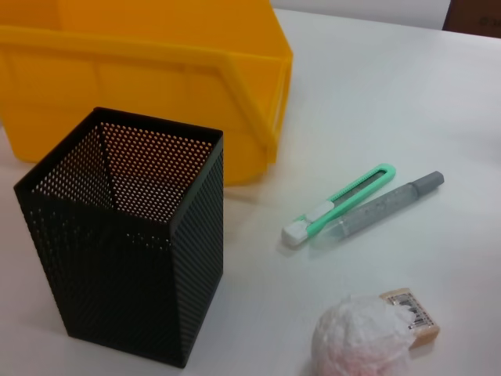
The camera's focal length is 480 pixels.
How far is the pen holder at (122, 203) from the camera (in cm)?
26.3
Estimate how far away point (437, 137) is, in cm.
44.2
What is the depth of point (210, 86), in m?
0.305
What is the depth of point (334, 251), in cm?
32.9
